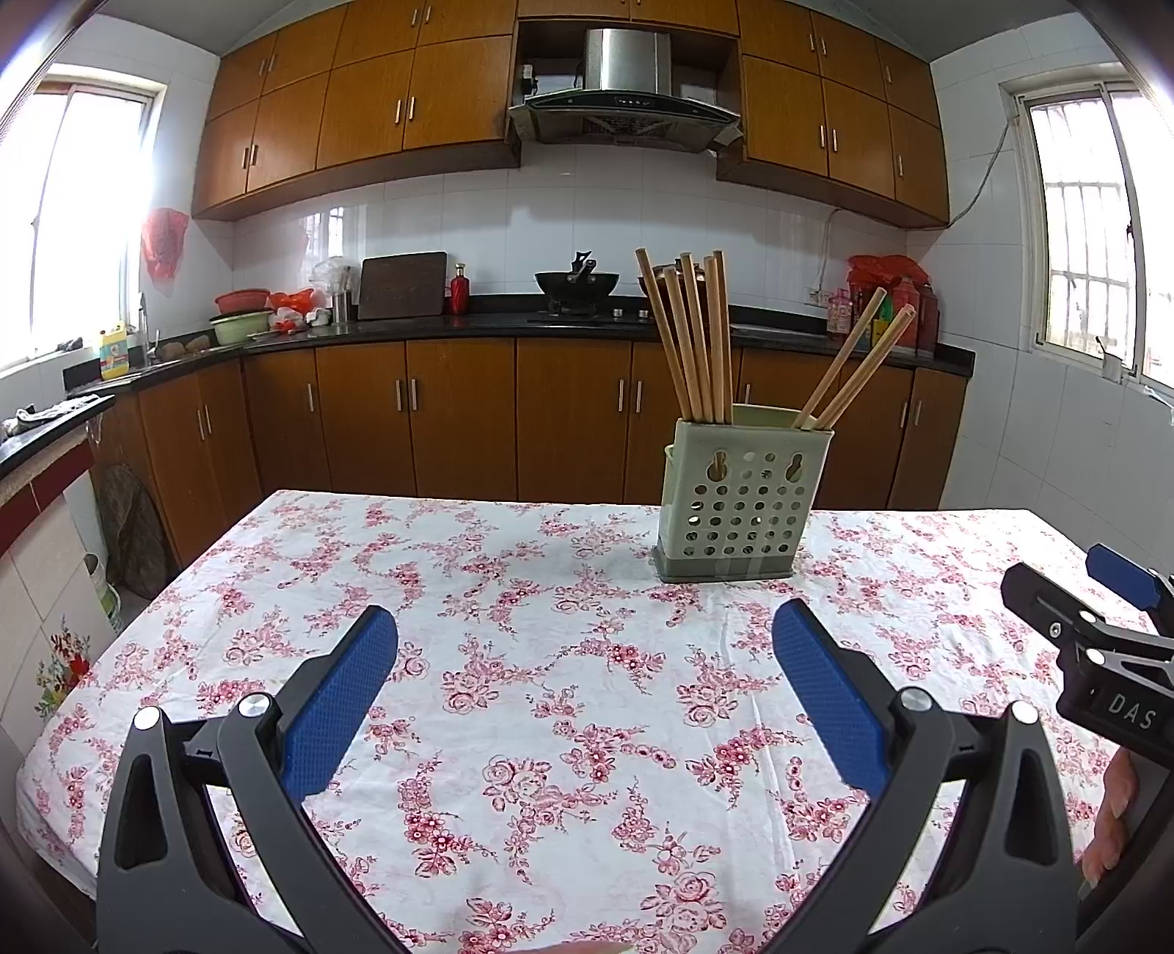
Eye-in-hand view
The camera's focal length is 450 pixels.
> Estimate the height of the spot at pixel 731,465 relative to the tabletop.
It's 4.2 inches up.
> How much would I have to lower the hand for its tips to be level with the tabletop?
The tips are 5.5 inches up.
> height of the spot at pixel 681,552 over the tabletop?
Its height is 1.1 inches.
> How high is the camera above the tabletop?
The camera is at 8.7 inches.
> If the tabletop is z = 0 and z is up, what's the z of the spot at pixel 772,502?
Its height is 3.0 inches.
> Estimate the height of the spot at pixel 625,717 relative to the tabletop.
It's 0.0 inches up.
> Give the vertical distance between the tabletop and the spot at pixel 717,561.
It's 0.7 inches up.
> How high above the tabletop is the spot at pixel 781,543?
Its height is 1.4 inches.
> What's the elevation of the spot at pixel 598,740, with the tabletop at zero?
Its height is 0.0 inches.
